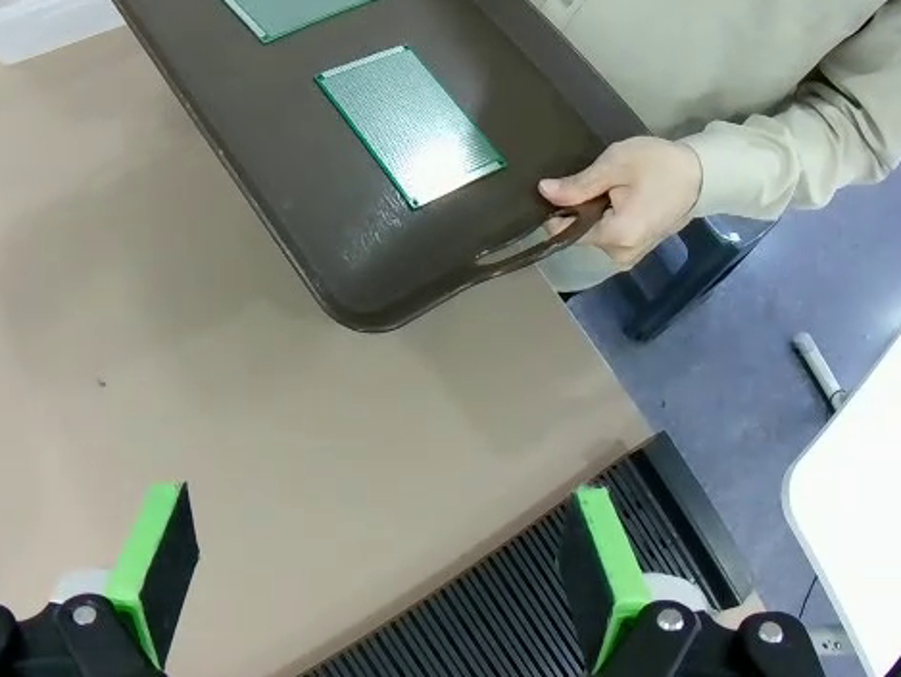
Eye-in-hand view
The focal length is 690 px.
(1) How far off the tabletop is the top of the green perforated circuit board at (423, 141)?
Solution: Its top is 7.8 inches up.
